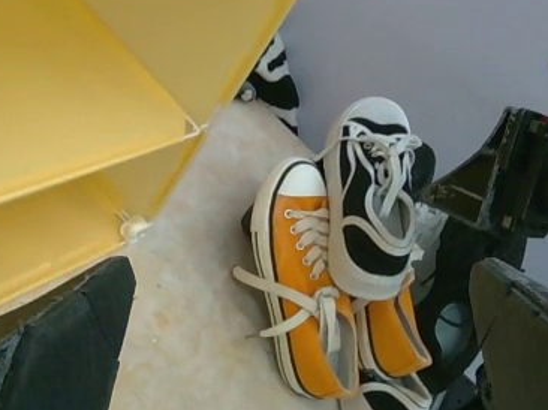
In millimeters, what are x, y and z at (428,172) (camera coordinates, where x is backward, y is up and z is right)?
(-776, 43, 208)

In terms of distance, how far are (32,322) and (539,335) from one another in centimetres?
8.9

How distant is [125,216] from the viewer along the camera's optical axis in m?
0.621

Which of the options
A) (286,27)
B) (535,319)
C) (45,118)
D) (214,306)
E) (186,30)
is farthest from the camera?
(286,27)

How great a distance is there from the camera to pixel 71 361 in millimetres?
117

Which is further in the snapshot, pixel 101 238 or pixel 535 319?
pixel 101 238

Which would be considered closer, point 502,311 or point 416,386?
point 502,311

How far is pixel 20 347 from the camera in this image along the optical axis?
0.097 metres

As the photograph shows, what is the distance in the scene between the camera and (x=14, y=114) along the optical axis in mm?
428

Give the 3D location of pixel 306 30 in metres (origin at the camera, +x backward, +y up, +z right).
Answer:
(-0.929, 0.279, 0.052)

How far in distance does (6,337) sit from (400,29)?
0.826 m

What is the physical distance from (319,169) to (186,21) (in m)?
0.229

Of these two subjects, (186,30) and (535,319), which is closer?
(535,319)

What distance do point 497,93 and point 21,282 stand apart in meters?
0.636

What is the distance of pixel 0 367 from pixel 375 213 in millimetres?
479

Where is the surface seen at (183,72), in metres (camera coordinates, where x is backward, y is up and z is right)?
(-0.514, 0.116, -0.079)

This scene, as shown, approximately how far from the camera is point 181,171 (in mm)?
560

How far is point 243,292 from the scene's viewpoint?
0.652 m

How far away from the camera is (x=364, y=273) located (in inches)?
21.58

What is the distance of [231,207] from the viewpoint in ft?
2.418

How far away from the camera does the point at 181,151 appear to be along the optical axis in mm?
543

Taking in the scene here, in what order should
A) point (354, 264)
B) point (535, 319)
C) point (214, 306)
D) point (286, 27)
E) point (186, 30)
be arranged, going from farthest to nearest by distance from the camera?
point (286, 27)
point (214, 306)
point (354, 264)
point (186, 30)
point (535, 319)

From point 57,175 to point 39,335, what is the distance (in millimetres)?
330
